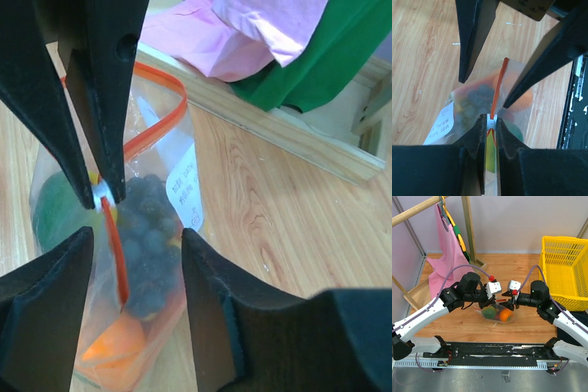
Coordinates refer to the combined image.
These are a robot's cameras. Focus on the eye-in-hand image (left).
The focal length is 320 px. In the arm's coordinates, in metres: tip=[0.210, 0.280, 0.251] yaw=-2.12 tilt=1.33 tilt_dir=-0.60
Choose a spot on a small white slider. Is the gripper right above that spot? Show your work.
Small white slider: pixel (102, 193)
Going straight down, the gripper lands at: (107, 303)
Error right in the image ~ -0.017 m
Error up in the image ~ 0.018 m
Image right, in the arm's axes = (cos(yaw), sin(yaw)) = (cos(-2.12), sin(-2.12)) = (-0.522, -0.853)
Image up, in the arm's axes = (-sin(yaw), cos(yaw)) = (0.853, -0.522)
Move = error right * image right + error up * image up = -0.017 * (-0.522, -0.853) + 0.018 * (0.853, -0.522) = (0.024, 0.005) m
Goal = tip + move = (0.210, 0.280) + (0.024, 0.005) = (0.234, 0.285) m
Length of the move = sqrt(0.024**2 + 0.005**2) = 0.025 m
Lined up (within 0.02 m)? 0.025 >= 0.02, so no
